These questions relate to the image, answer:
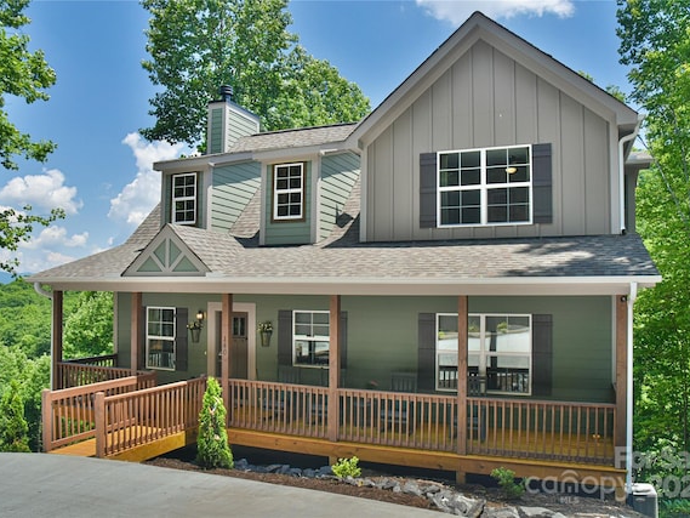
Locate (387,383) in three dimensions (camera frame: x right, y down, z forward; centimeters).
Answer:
(83, 245, 1070)

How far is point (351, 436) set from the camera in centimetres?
912

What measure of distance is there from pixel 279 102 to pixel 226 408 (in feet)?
59.4

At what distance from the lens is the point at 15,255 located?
56.6 ft

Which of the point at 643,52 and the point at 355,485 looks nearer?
the point at 355,485

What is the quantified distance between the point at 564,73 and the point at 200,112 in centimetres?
1951

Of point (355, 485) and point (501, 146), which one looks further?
point (501, 146)

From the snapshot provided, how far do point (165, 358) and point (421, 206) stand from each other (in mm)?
7148

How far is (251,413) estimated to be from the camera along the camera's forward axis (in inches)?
405

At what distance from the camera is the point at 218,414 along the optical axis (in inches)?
352

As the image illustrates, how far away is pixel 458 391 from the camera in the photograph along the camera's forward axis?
841 centimetres

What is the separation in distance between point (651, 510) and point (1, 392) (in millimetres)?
36624

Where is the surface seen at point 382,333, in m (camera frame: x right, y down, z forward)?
(0.75, 1.47, 10.87)

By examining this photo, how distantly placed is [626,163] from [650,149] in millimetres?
4582

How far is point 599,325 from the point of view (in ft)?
30.8

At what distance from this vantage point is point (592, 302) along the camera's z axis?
944 centimetres

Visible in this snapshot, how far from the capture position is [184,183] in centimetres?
1392

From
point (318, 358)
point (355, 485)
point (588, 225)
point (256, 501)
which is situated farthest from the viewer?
point (318, 358)

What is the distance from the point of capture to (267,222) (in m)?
12.6

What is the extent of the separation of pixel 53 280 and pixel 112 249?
2.52 m

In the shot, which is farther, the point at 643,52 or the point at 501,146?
the point at 643,52

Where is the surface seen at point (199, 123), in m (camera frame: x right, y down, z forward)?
(-6.85, -6.39, 25.82)

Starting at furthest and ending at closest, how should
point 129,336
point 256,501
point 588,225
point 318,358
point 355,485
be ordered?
point 129,336 > point 318,358 > point 588,225 > point 355,485 > point 256,501
